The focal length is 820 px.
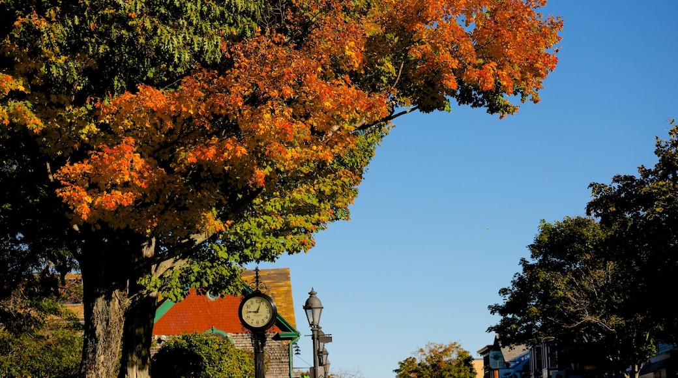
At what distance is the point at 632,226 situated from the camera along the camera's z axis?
26109 mm

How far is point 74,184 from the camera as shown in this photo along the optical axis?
14.4m

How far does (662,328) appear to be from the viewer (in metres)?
40.3

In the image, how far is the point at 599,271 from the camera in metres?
45.1

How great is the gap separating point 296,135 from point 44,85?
15.3 ft

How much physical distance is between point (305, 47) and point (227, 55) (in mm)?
2085

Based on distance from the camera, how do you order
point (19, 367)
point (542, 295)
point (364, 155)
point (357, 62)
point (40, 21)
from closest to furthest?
point (40, 21), point (357, 62), point (364, 155), point (19, 367), point (542, 295)

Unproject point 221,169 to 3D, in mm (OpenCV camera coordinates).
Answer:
(-2112, -357, 14695)

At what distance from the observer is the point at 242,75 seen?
14625 mm

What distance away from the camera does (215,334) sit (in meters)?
36.8

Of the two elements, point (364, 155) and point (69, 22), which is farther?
point (364, 155)

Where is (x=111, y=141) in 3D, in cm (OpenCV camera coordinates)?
(-411, -85, 1480)

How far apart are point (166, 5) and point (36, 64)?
2.52 m

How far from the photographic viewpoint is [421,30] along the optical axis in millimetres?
17094

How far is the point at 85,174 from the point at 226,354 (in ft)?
58.9

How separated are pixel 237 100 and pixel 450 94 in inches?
232

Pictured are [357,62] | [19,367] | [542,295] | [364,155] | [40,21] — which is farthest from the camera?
[542,295]

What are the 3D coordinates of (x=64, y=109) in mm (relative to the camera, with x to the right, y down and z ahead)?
(-5026, -1452, 15016)

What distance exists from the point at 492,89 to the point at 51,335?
23.8 m

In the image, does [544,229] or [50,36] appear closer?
[50,36]

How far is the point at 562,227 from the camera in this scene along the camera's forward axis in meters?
48.2

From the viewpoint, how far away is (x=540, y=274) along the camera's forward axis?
46.3 metres

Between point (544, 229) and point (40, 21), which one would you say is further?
point (544, 229)
